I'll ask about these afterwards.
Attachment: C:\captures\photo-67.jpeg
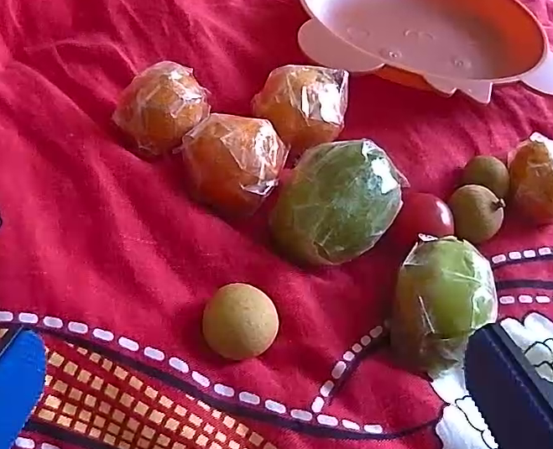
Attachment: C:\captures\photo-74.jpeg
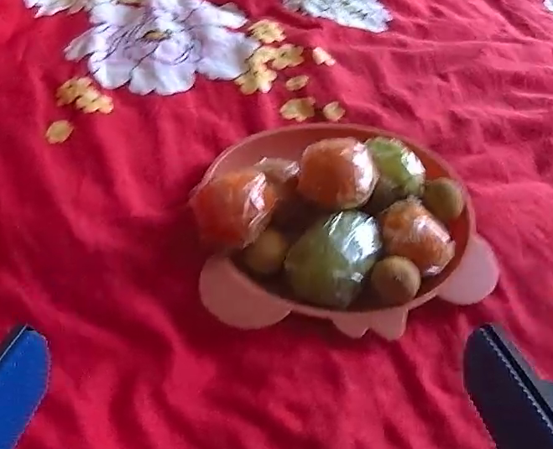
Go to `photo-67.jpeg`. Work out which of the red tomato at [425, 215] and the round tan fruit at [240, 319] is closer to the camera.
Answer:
It's the round tan fruit.
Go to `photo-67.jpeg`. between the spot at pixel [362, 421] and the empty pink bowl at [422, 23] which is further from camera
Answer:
The empty pink bowl at [422, 23] is further.
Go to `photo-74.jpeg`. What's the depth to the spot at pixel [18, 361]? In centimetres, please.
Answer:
Roughly 9.5 centimeters from the viewpoint.
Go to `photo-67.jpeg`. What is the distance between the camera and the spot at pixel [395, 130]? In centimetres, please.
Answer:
24.7 centimeters or so.
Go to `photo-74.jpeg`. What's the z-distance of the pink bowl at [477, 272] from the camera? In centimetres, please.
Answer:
Maybe 26.5 centimeters.
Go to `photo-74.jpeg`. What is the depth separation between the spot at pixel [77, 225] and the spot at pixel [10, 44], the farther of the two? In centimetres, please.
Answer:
Just about 10.8 centimeters.
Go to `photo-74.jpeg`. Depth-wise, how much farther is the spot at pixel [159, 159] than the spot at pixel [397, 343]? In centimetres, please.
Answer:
Around 5.4 centimeters deeper.
